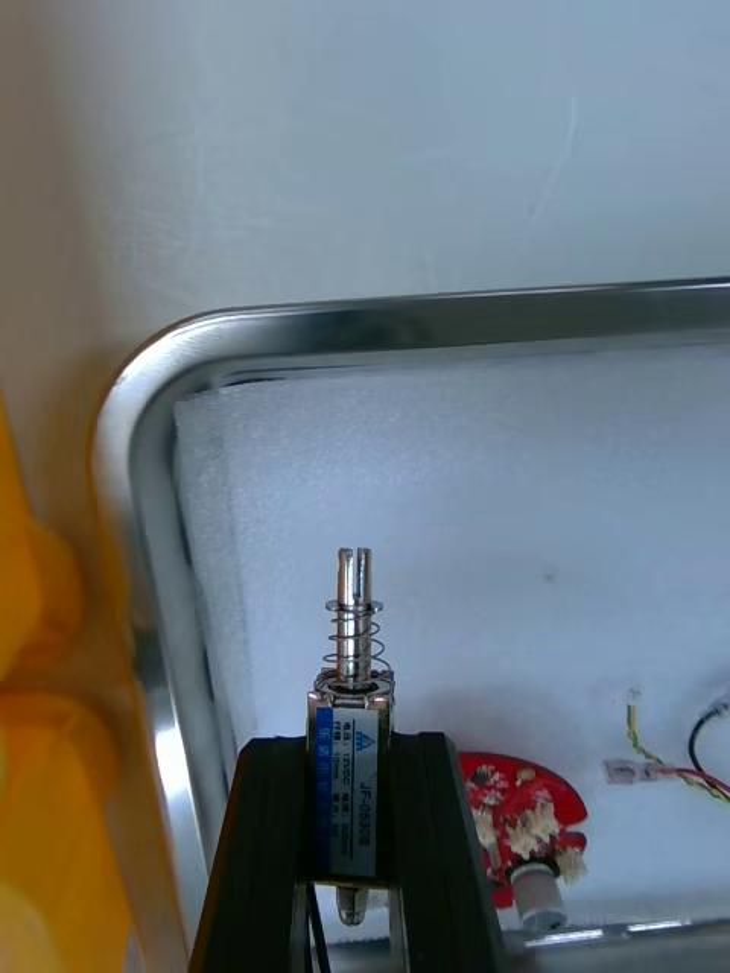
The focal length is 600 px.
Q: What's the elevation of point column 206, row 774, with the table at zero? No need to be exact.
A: Its height is 16 mm.
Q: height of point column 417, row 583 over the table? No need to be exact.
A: It's 0 mm up.
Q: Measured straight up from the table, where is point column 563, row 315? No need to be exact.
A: It's 25 mm up.
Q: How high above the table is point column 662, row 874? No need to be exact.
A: It's 0 mm up.
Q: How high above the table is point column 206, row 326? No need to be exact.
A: It's 27 mm up.
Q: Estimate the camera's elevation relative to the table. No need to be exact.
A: It's 171 mm up.
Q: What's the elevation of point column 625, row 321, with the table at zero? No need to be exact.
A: It's 26 mm up.
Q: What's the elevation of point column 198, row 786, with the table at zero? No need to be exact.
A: It's 22 mm up.
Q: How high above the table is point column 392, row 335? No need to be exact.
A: It's 24 mm up.
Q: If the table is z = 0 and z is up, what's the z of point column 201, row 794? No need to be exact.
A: Its height is 22 mm.
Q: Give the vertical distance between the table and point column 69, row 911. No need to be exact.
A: It's 54 mm up.
